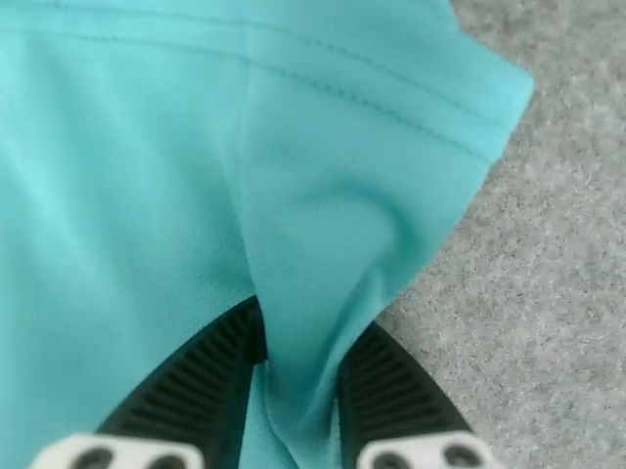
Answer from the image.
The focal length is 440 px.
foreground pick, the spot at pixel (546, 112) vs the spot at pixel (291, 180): The spot at pixel (291, 180).
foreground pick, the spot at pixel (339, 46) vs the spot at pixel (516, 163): The spot at pixel (339, 46).
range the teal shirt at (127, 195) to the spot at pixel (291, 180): 5.7 cm.
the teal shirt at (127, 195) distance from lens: 14.8 cm.
